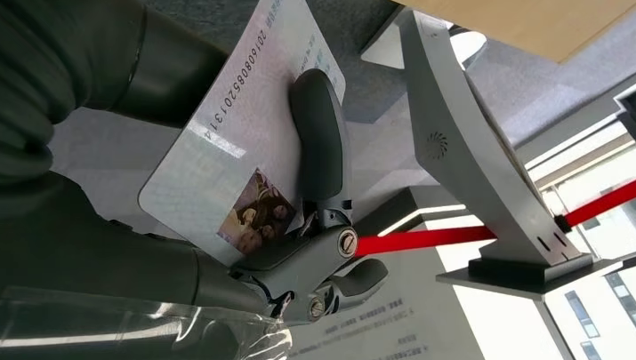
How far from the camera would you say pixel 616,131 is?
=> 119.5 inches
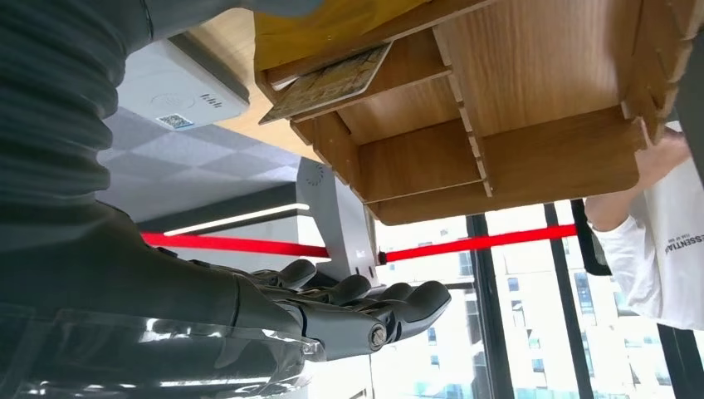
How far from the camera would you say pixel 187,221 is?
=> 156.7 inches
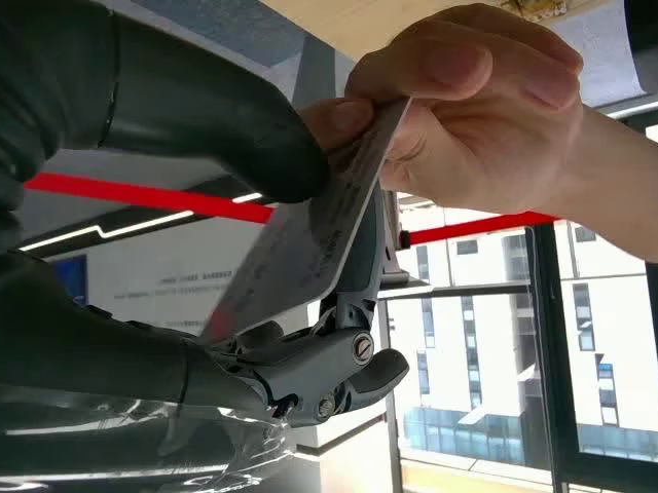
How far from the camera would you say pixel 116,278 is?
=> 168.4 inches
